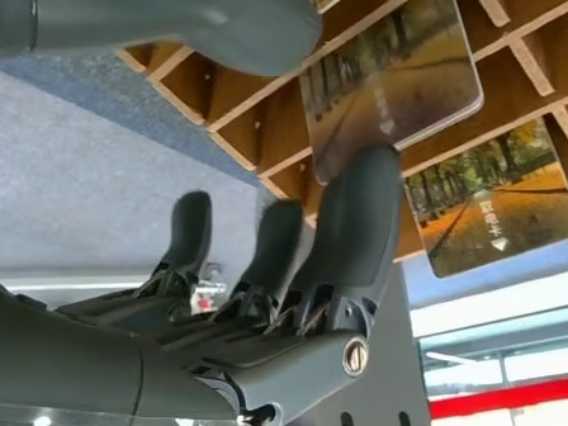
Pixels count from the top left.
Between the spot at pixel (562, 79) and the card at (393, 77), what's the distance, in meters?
0.046 meters.
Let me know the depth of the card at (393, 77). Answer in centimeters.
13.6 centimeters.
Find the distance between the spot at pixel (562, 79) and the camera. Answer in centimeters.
14.0 centimeters.
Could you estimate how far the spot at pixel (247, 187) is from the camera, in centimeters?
195.6 centimeters.
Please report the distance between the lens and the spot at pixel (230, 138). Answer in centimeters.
18.2 centimeters.
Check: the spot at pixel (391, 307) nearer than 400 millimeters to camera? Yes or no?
No.
